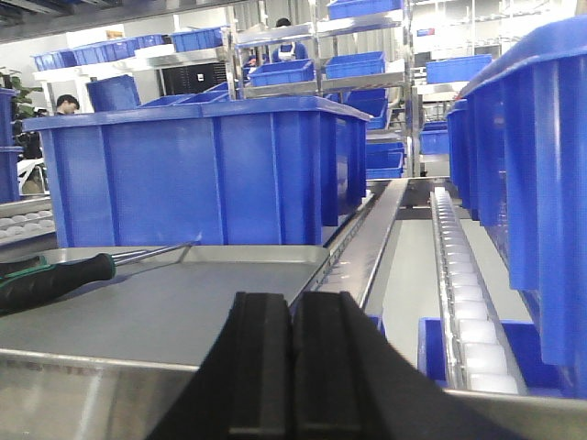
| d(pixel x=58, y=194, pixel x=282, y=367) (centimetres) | 53.3 |
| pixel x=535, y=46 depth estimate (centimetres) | 21.3 |
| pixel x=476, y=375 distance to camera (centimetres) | 24.7 |
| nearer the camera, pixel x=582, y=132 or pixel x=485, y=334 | pixel x=582, y=132 |
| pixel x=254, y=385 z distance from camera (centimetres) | 7.8 |
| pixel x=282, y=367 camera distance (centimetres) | 8.4 |
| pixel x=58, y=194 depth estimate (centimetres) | 54.0 |
